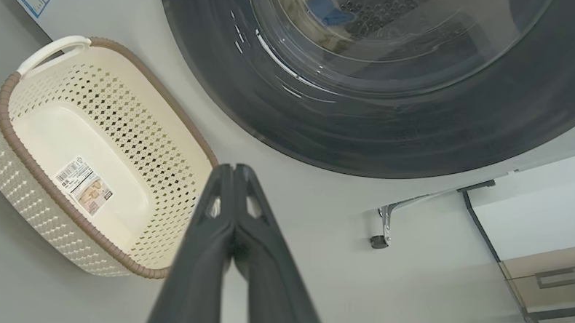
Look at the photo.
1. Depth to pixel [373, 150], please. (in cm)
Estimated at 46.0 cm.
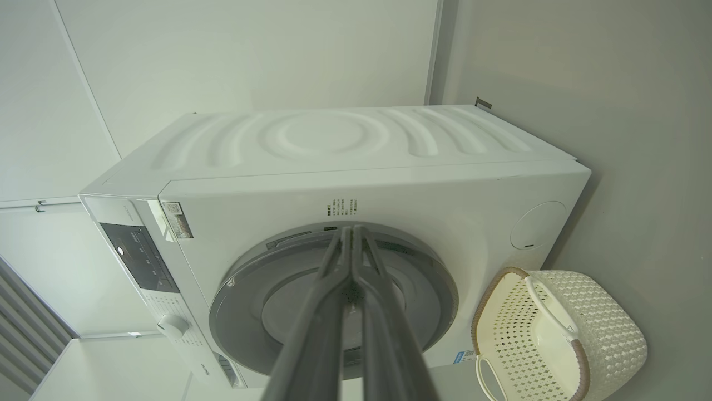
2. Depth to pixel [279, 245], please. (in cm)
Estimated at 35.1 cm.
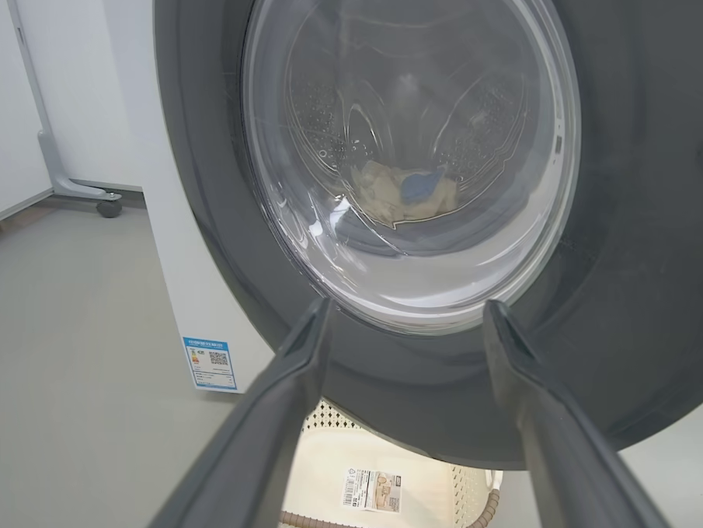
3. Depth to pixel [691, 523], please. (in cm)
Estimated at 46.4 cm.
